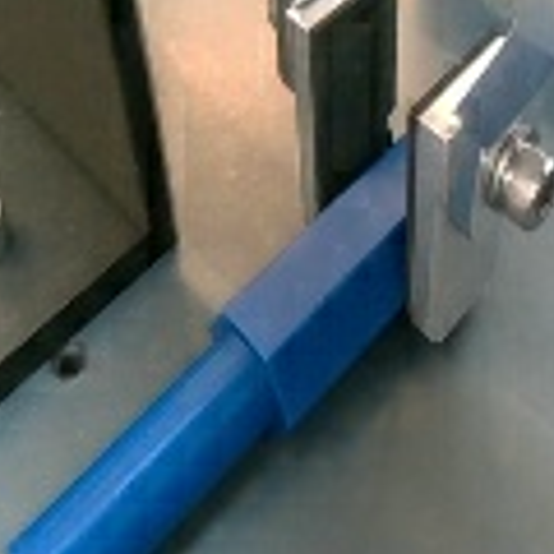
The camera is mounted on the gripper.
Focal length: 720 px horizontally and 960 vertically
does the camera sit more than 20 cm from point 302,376 Nope
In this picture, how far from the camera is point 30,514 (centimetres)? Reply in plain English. The camera is separated from point 30,514 by 13.2 cm.
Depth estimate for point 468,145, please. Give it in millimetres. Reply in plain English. Relative to the camera, point 468,145 sits at a depth of 117 mm.
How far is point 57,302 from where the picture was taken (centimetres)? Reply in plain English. Point 57,302 is at a depth of 14.8 cm.
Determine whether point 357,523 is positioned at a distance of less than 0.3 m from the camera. Yep
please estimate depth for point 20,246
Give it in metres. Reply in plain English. From the lens, point 20,246 is about 0.156 m away.
